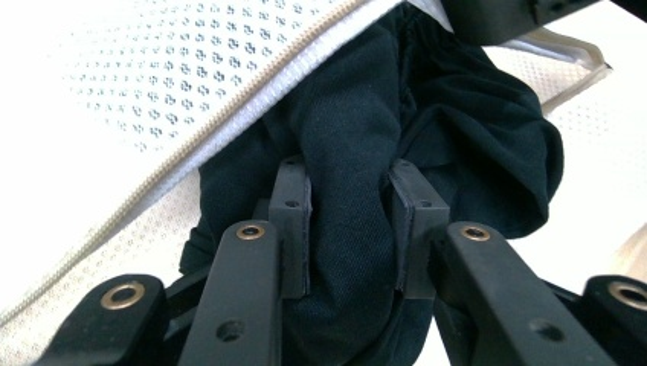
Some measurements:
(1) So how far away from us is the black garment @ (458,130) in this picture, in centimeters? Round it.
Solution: 12
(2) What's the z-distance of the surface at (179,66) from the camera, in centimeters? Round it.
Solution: 10
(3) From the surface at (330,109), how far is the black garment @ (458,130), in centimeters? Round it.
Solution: 6
